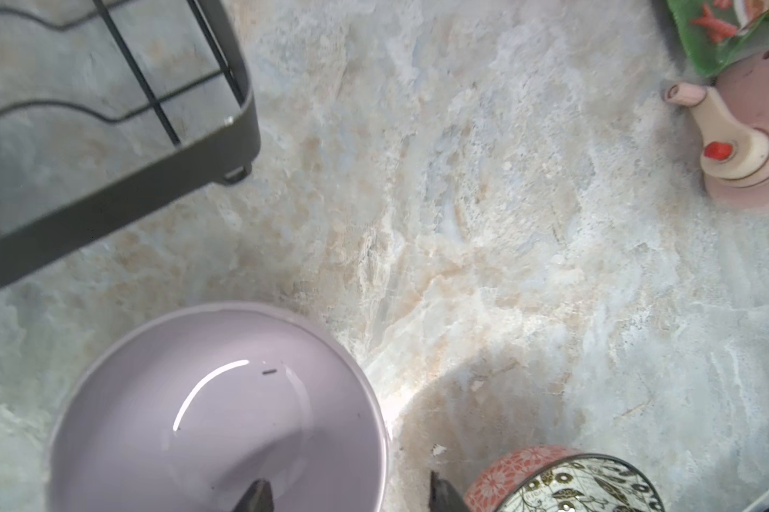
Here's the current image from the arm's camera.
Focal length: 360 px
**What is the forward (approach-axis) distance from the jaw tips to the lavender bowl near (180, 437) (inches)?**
2.4 in.

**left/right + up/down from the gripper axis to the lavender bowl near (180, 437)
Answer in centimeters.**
8.2 cm to the left, then 4.7 cm down.

